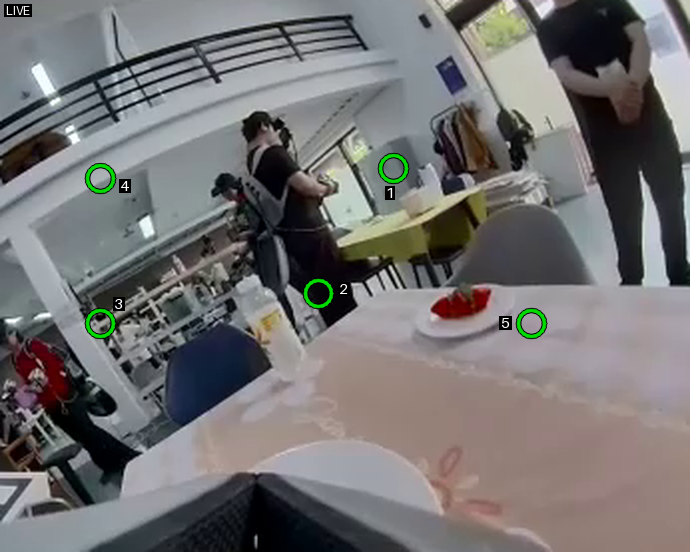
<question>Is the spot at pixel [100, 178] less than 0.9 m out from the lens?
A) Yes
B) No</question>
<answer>B)</answer>
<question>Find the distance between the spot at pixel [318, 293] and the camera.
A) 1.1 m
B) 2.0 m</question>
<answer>B)</answer>
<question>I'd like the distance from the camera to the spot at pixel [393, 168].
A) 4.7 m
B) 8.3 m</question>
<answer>A)</answer>
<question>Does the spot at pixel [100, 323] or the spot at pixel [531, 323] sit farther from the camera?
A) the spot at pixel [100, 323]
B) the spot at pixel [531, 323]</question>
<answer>A)</answer>
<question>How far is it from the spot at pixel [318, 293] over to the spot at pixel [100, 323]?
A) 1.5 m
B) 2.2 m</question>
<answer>B)</answer>
